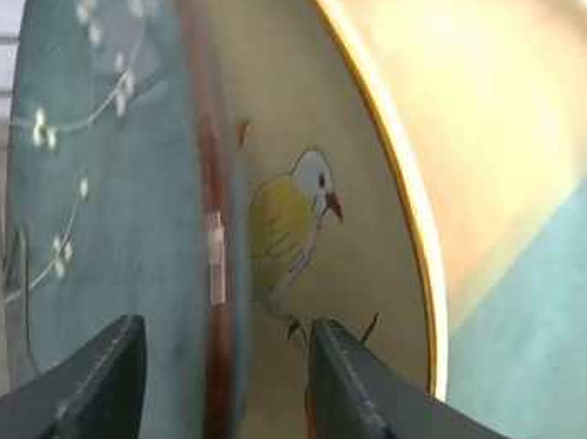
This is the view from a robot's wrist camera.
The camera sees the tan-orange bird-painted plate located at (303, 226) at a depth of one hundred seventy-three millimetres.
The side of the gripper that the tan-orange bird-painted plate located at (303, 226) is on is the right.
